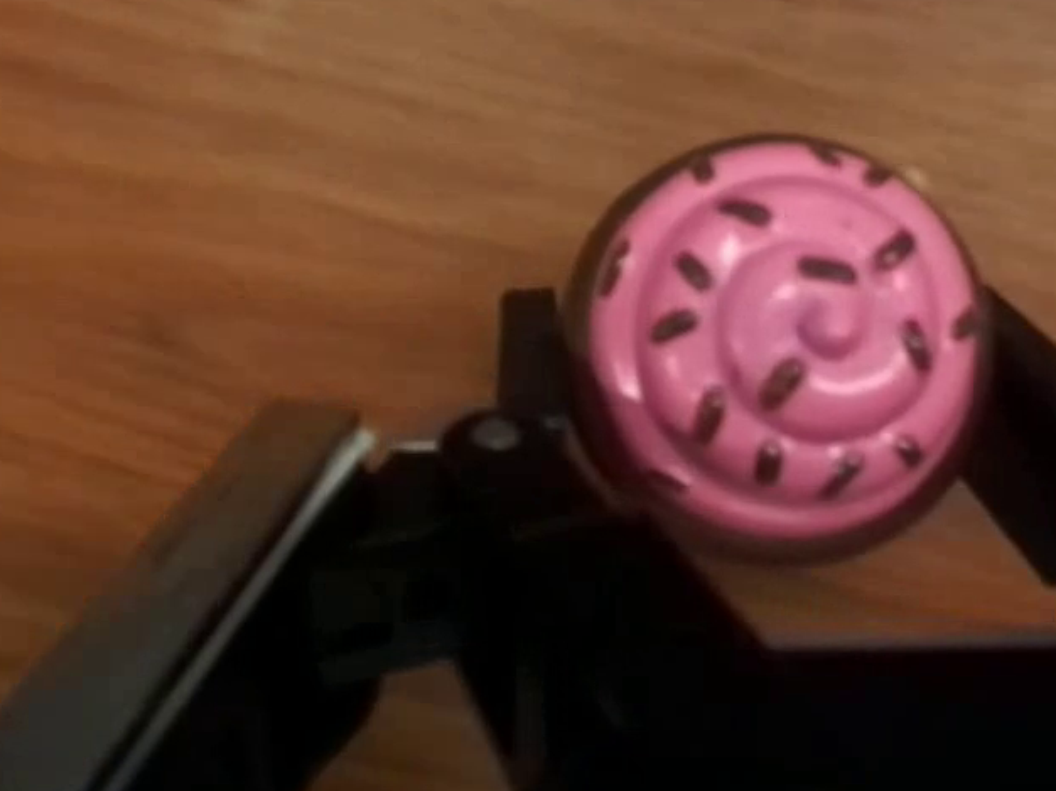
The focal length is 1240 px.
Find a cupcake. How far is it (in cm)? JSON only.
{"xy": [786, 333], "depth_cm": 12.8}
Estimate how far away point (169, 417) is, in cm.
20.5
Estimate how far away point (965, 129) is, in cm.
21.1
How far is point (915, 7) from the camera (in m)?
0.212
